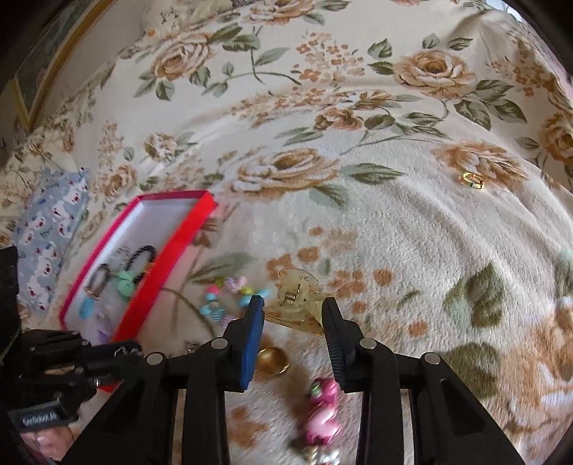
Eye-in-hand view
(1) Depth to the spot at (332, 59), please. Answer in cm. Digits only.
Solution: 33.0
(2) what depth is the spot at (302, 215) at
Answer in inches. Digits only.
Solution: 8.4
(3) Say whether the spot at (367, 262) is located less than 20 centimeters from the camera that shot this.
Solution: yes
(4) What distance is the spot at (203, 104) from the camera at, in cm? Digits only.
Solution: 40.7
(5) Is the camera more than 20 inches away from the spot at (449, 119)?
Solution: no
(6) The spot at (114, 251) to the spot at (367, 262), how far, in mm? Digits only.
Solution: 394
